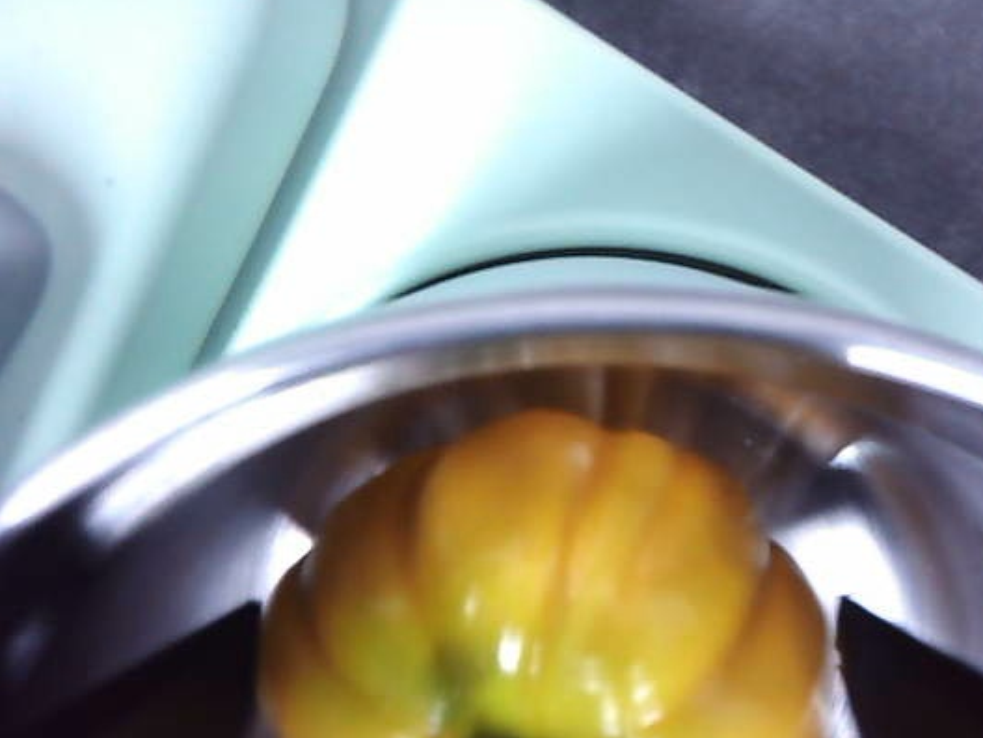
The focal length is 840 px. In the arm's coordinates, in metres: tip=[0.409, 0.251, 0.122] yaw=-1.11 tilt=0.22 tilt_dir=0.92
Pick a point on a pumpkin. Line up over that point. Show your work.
Pumpkin: pixel (553, 541)
Spot straight below the gripper: (555, 625)
Gap right in the image ≈ 0.001 m
Gap up in the image ≈ 0.021 m
Image right, in the arm's axes = (cos(yaw), sin(yaw)) = (cos(-1.11), sin(-1.11)) = (0.445, -0.896)
Image up, in the arm's axes = (-sin(yaw), cos(yaw)) = (0.896, 0.445)
Move = gap right × image right + gap up × image up = 0.001 × (0.445, -0.896) + 0.021 × (0.896, 0.445) = (0.019, 0.008) m
Goal = tip + move = (0.409, 0.251) + (0.019, 0.008) = (0.428, 0.259) m
Length of the move = √(0.019² + 0.008²) = 0.021 m
Lined up to begin with (within 0.02 m)? 0.021 ≥ 0.02, so no
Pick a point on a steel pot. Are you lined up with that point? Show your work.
Steel pot: pixel (553, 323)
Spot straight below the gripper: (555, 625)
Gap right in the image ≈ -0.003 m
Gap up in the image ≈ 0.043 m
Image right, in the arm's axes = (cos(yaw), sin(yaw)) = (cos(-1.11), sin(-1.11)) = (0.445, -0.896)
Image up, in the arm's axes = (-sin(yaw), cos(yaw)) = (0.896, 0.445)
Move = gap right × image right + gap up × image up = -0.003 × (0.445, -0.896) + 0.043 × (0.896, 0.445) = (0.037, 0.022) m
Goal = tip + move = (0.409, 0.251) + (0.037, 0.022) = (0.446, 0.273) m
Length of the move = √(0.037² + 0.022²) = 0.043 m
Lined up (within 0.02 m)? 0.043 ≥ 0.02, so no
